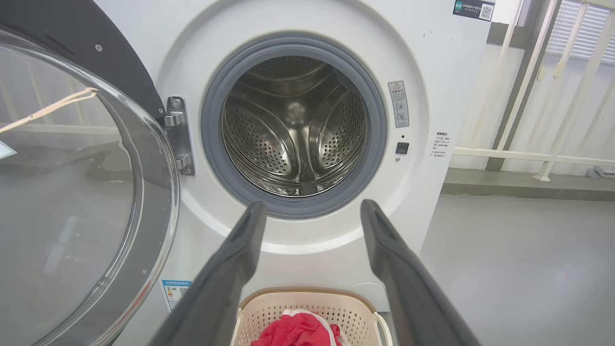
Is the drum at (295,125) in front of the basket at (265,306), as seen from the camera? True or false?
false
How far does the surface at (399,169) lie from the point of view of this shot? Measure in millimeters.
It's about 489 mm away.
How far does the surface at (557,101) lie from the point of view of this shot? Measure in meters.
1.341 m or so.
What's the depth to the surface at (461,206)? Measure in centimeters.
Around 129.1 cm.
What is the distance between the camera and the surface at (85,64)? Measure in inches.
10.2 in from the camera.
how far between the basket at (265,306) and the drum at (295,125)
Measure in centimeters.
It comes to 53.9 cm.
